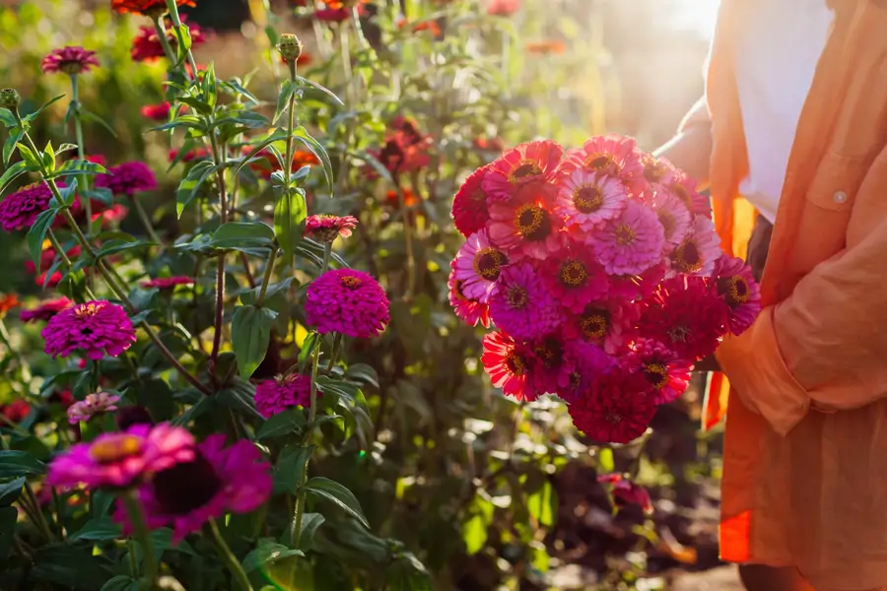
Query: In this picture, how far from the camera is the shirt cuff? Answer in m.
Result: Approx. 1.39 m
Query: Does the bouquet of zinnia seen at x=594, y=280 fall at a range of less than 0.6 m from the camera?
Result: No
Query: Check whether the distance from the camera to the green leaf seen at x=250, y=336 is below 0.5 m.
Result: No
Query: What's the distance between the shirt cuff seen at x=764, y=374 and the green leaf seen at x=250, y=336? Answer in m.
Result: Approx. 0.54 m
